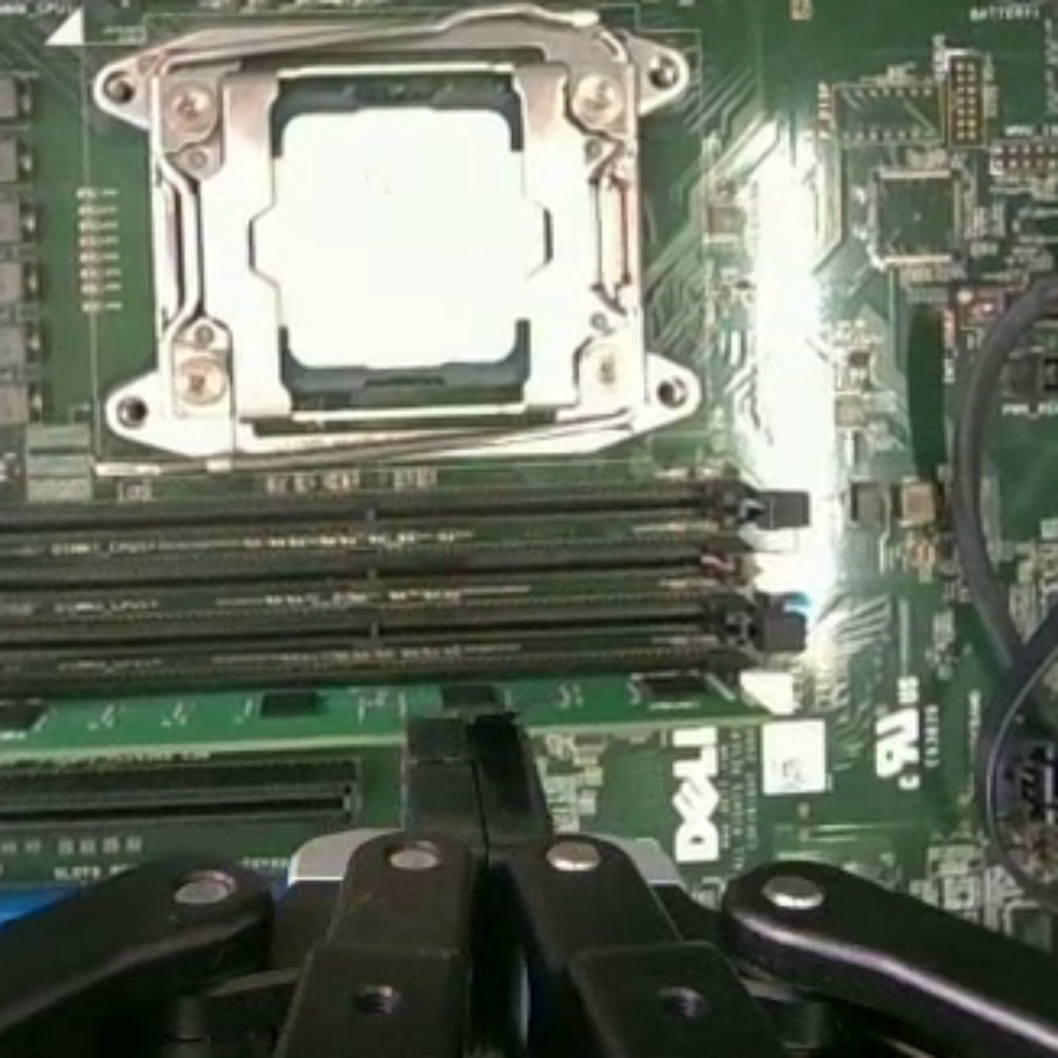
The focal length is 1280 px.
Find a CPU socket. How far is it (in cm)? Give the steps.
Pixel: (393, 202)
Edges: (156, 238), (638, 228)
Size in pixels = √((638 - 156)² + (238 - 228)²) = 482 px
Actual size ≈ 8.3 cm
Depth = focal length · actual size / size in pixels = 1280 · 8.3 / 482 = 22.0 cm
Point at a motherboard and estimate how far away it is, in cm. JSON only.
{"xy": [270, 244], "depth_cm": 21.6}
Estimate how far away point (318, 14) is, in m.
0.219
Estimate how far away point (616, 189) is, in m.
0.220
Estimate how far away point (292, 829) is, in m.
0.225
